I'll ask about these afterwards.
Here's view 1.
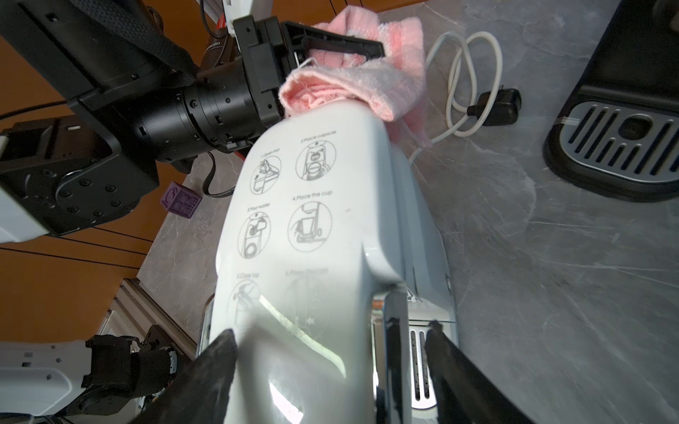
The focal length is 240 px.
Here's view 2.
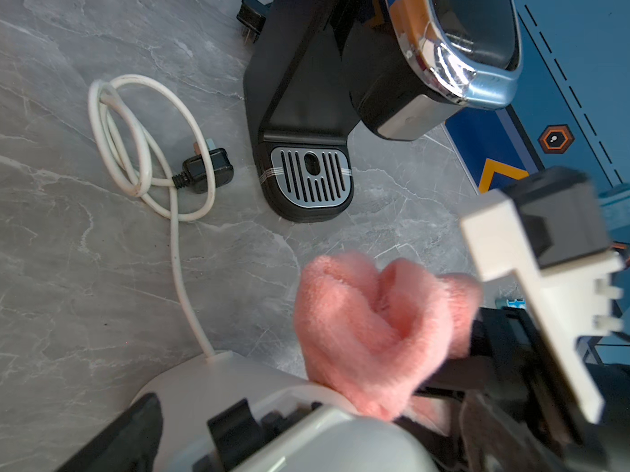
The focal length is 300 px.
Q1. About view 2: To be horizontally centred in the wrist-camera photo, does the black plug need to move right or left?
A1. right

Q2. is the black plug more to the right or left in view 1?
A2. right

